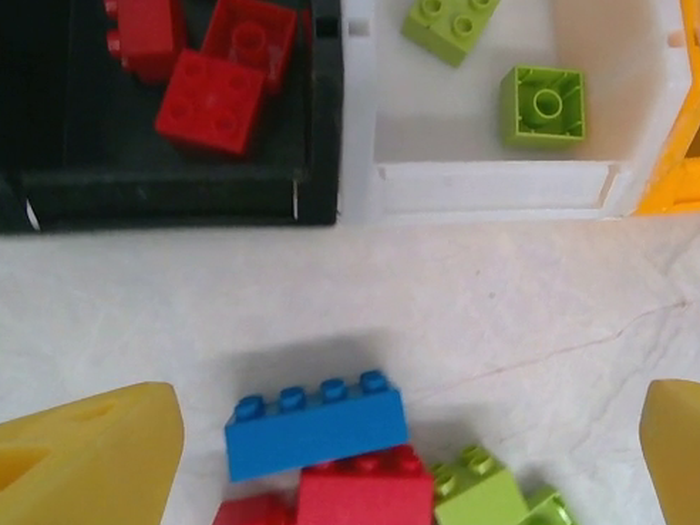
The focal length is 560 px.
remaining stroke from the gripper tips to the green brick near column 450, row 14 - 18.9 cm
remaining stroke from the gripper tips to the stray green lego near column 478, row 504 - 6.5 cm
remaining stroke from the gripper tips to the blue lego near column 302, row 430 - 7.3 cm
required lateral move for the green brick near column 450, row 14 - Right
the blue lego near column 302, row 430 lateral displacement relative to the gripper - 3.7 cm left
the stray green lego near column 478, row 504 lateral side relative to the gripper - Right
wrist cam up-down from the tool axis to the blue lego near column 302, row 430 - 8.7 cm down
